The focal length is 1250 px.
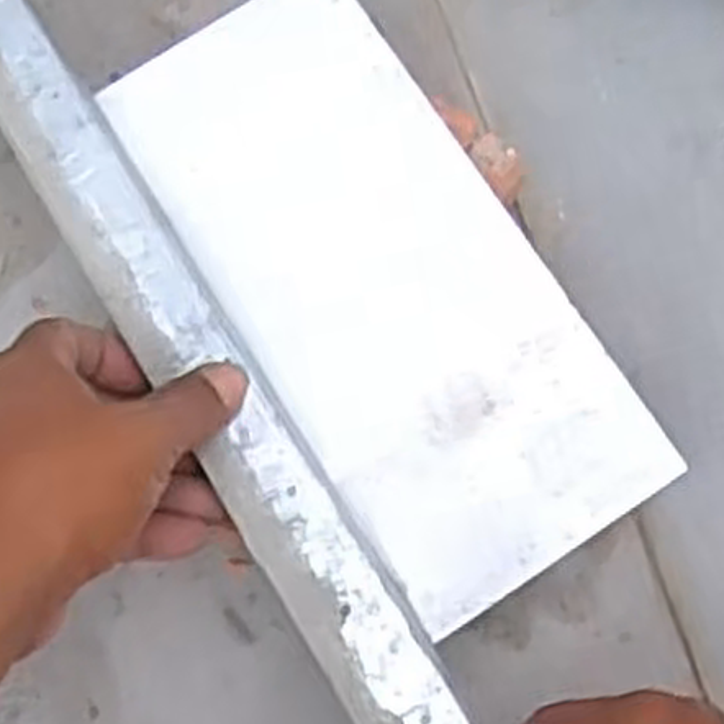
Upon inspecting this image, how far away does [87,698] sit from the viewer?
1.693 feet

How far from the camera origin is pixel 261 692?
51.4 centimetres

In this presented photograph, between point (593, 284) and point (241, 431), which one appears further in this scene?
point (593, 284)

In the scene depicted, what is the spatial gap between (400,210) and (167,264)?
0.298 feet

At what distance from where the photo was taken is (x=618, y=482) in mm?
462

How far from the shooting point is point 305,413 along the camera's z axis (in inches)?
18.65

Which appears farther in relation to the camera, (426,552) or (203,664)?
(203,664)

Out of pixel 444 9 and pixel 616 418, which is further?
pixel 444 9

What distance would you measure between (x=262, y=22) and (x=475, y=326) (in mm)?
152

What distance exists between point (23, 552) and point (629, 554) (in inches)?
10.27

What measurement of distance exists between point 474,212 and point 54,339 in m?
0.163

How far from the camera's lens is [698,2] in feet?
1.809

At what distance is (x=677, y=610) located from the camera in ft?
1.692

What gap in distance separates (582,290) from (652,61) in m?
0.111

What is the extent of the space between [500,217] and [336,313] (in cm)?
7.3

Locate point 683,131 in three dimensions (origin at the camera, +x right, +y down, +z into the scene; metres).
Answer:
(0.143, -0.102, 0.544)

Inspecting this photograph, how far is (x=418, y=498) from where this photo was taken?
0.466 metres

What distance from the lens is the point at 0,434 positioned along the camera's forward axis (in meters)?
0.383

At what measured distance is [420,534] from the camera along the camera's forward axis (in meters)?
0.464

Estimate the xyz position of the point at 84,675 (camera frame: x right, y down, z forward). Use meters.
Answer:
(-0.109, 0.123, 0.518)

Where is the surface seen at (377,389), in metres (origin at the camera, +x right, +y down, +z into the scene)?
(0.006, 0.010, 0.471)
